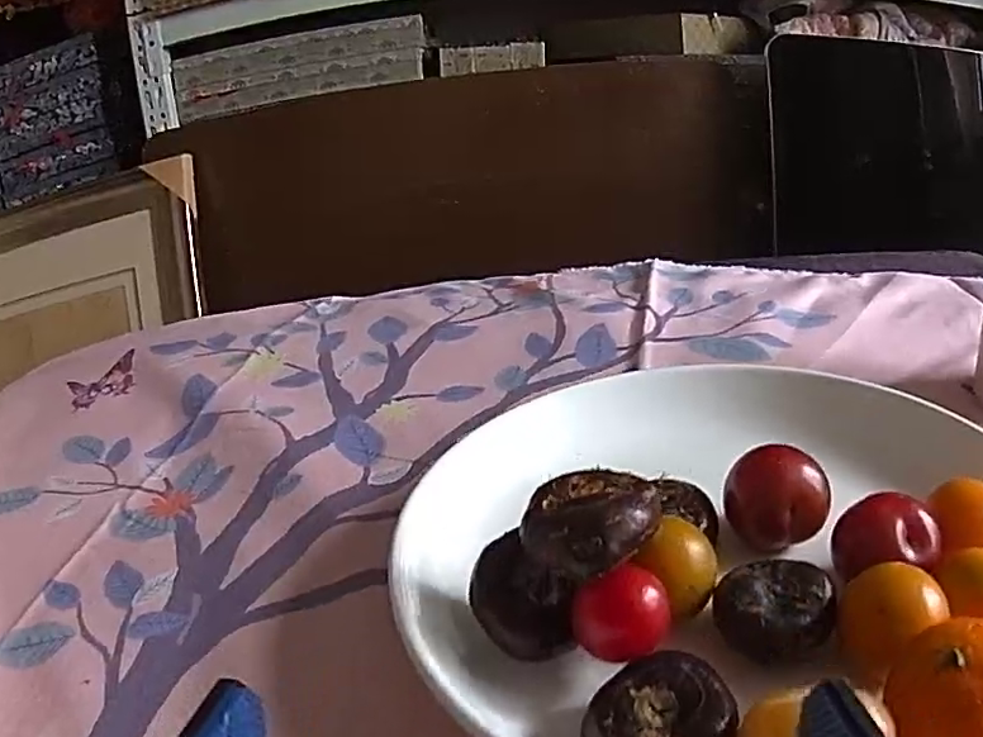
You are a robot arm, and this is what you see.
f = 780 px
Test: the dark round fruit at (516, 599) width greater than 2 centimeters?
yes
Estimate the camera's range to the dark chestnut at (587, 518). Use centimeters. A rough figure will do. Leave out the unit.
22
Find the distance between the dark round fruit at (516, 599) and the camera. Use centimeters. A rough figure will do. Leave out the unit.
23
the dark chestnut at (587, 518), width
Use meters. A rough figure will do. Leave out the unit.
0.04
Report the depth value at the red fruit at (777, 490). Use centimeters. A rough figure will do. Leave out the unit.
27
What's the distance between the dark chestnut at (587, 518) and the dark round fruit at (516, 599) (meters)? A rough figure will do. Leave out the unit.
0.03
